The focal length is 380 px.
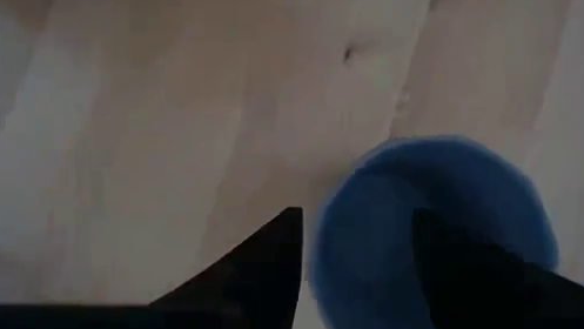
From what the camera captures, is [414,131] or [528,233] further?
[414,131]

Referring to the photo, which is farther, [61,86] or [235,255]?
[61,86]

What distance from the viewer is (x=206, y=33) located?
229mm

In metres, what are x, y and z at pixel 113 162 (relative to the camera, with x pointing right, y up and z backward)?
(-0.102, 0.001, -0.227)

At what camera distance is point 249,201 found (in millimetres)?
225

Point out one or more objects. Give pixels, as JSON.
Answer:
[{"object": "mug", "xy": [370, 236]}]

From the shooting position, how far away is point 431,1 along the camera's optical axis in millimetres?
227

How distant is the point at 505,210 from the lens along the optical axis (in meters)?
0.140

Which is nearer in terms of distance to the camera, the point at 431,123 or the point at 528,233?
the point at 528,233

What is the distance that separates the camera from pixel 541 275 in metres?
0.063

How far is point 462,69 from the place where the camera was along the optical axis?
0.741 ft

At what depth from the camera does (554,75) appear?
0.225 metres

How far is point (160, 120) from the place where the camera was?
22.7 centimetres

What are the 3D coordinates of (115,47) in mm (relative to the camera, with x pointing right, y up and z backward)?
(-103, 69, -229)

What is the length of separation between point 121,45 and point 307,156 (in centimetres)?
12.7

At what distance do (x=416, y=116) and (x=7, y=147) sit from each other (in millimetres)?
238

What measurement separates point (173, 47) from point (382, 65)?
12.5 cm

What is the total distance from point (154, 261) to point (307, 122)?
119 mm
